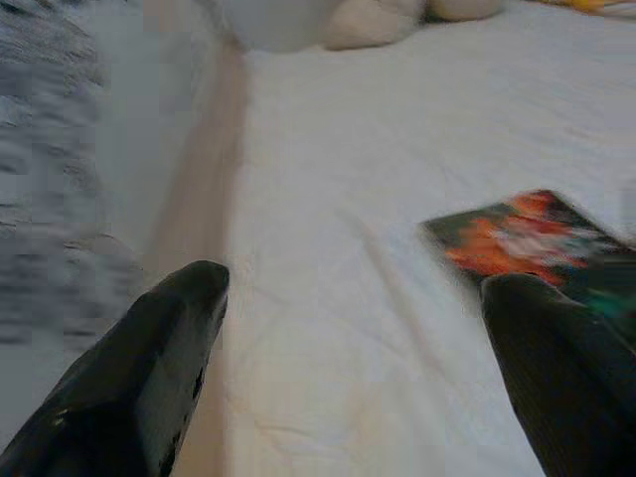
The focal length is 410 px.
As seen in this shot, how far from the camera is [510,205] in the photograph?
407 mm

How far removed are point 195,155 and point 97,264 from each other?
300 mm

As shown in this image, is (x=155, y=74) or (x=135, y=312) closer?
(x=135, y=312)

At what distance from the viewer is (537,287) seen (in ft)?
0.28

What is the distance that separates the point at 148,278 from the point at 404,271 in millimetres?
220

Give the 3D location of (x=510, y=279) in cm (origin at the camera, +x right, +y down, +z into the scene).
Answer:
(4.3, 0.9, 9.2)

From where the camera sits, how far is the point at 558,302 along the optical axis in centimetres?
7.6

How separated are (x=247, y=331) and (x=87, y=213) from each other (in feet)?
0.51

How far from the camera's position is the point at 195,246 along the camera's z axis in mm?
419

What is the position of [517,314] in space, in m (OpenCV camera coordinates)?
(0.040, 0.015, 0.083)

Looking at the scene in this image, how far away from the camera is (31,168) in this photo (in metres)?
0.23

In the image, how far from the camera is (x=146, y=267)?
1.068ft

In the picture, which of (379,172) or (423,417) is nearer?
(423,417)

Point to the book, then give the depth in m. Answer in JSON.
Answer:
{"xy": [527, 225], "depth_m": 0.380}

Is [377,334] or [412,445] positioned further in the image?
[377,334]

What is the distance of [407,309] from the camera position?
33.8cm

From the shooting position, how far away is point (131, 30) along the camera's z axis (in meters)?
0.45

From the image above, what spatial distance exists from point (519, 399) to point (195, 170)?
49.2 cm
